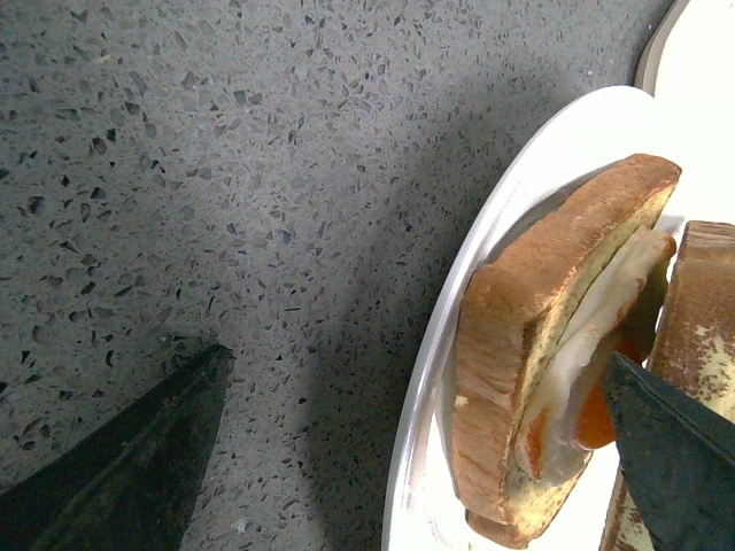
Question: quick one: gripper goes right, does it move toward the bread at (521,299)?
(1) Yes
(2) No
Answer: (1)

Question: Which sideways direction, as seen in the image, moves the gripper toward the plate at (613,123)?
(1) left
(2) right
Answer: (2)

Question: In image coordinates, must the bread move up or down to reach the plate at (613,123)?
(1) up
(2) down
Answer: (1)

